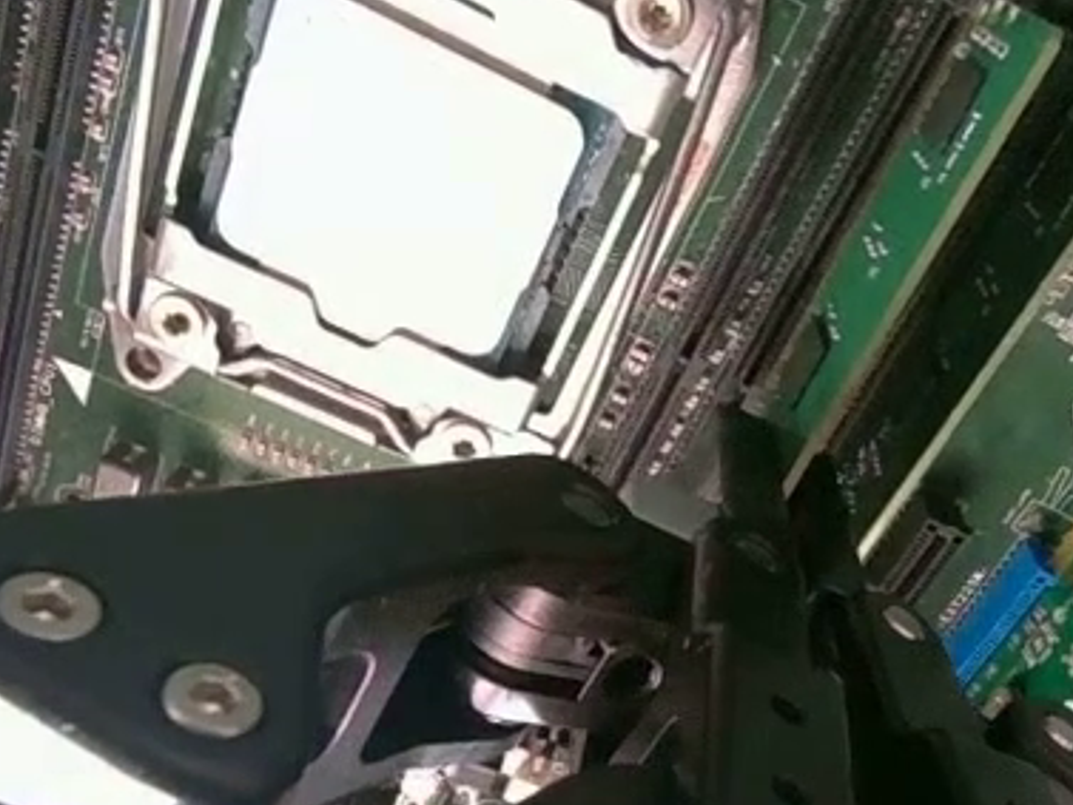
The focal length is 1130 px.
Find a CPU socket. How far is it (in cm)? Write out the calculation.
Location: (453, 103)
Edge pixels: (139, 113), (694, 191)
Apparent span = sqrt((694 - 139)^2 + (191 - 113)^2) = 560 px
True span ≈ 7.8 cm
Depth = focal length * true span / apparent span = 1130 * 7.8 / 560 = 15.7 cm
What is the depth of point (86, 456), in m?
0.188
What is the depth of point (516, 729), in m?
0.112
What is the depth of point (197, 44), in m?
0.149
